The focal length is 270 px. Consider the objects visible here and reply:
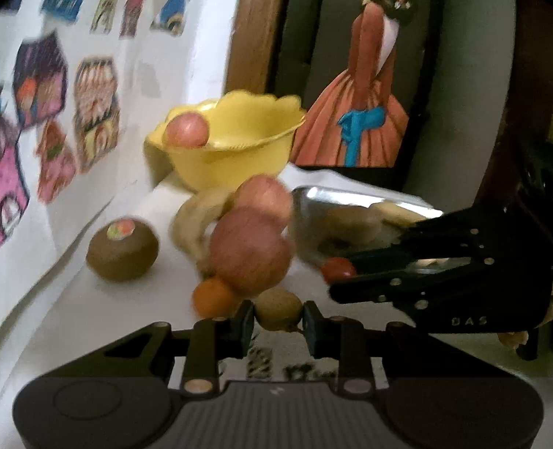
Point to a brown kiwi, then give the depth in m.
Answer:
(124, 250), 0.182 m

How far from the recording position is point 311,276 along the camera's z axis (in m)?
0.254

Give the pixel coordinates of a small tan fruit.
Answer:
(278, 308)

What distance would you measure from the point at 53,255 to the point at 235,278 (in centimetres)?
14.4

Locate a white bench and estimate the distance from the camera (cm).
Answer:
[74, 299], 16.6 cm

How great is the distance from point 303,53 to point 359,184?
1.437ft

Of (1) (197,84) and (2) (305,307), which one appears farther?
(1) (197,84)

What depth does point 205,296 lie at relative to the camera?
0.587 ft

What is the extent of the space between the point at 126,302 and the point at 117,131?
17.7 centimetres

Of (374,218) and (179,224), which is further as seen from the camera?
(374,218)

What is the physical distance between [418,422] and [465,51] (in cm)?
161.8

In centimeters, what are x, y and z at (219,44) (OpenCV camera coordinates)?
(-10.9, -34.8, 43.0)

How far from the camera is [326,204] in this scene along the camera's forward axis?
40.5 centimetres

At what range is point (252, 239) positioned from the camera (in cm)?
19.0

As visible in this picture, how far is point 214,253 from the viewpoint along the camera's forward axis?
19.5 centimetres

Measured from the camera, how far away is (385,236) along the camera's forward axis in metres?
0.343

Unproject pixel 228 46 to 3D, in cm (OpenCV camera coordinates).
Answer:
(-9.1, -34.3, 43.5)

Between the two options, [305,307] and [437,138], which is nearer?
[305,307]

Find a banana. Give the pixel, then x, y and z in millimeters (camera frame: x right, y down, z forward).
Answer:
(195,222), at (-81, -2, 263)

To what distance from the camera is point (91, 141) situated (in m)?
0.192

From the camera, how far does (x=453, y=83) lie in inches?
42.19
